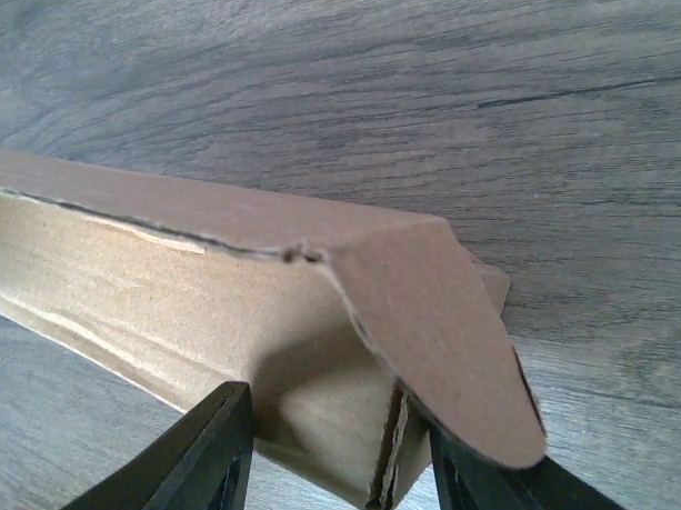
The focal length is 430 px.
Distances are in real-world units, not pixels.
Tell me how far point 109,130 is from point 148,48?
58mm

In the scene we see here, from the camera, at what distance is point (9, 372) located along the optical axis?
0.31 metres

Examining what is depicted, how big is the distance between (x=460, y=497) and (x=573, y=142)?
0.408 feet

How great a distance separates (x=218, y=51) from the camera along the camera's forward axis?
23.5 cm

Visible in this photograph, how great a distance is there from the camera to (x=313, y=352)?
88 millimetres

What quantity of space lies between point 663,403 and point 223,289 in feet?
0.45

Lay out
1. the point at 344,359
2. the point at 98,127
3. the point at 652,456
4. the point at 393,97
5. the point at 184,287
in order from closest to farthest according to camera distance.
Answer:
the point at 344,359
the point at 184,287
the point at 652,456
the point at 393,97
the point at 98,127

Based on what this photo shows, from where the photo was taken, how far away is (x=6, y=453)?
310mm

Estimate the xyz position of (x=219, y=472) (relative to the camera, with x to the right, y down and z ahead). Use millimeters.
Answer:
(-22, 40, 79)

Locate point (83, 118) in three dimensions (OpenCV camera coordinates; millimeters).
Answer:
(-175, -93, 290)

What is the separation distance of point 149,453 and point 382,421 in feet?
0.13

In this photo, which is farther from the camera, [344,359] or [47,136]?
[47,136]

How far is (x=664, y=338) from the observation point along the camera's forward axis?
136 mm

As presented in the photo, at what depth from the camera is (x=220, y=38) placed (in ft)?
0.77

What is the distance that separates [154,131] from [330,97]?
0.392ft

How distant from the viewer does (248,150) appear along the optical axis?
0.22 m

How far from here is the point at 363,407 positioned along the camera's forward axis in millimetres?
83

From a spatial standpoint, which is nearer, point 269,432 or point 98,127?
point 269,432

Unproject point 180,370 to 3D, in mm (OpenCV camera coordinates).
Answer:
(-39, 29, 106)

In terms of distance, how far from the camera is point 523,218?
15.8 centimetres

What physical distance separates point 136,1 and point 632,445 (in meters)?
0.34

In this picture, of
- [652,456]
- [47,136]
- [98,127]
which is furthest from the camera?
[47,136]

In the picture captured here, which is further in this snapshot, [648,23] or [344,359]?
[648,23]
